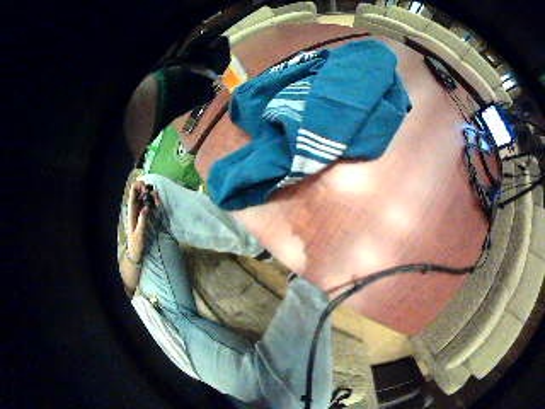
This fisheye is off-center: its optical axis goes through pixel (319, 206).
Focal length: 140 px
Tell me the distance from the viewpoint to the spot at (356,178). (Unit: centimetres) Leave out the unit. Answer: 17.8
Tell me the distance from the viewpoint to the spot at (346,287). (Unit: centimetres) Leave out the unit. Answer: 17.4
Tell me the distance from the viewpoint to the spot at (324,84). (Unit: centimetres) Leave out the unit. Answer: 13.0
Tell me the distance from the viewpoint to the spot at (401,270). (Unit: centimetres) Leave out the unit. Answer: 16.3
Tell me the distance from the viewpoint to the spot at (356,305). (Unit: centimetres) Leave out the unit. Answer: 16.9
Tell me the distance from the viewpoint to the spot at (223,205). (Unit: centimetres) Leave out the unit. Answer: 17.1
